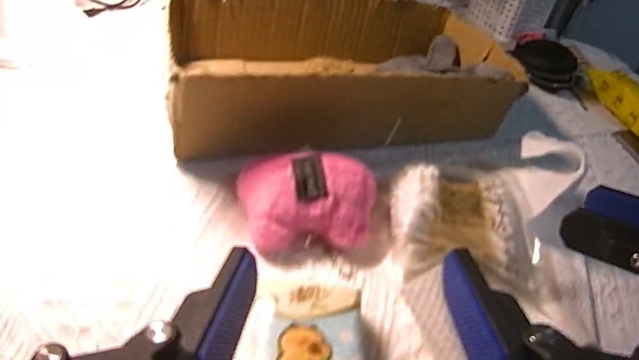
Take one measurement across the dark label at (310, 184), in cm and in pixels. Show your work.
Physical span ≈ 2.4 cm
Opposite edges: (306, 156), (313, 201)
Apparent span = √((313 - 306)² + (201 - 156)²) = 46 px
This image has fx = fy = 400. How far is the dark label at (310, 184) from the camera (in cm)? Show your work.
Distance from the camera = focal length × physical span / apparent span = 400 × 2.4 / 46 = 20.9 cm
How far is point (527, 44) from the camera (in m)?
0.443
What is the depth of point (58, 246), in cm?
15.9
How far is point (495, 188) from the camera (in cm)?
22.4
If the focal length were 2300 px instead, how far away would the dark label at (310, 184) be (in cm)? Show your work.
Distance from the camera = focal length × physical span / apparent span = 2300 × 2.4 / 46 = 120.0 cm
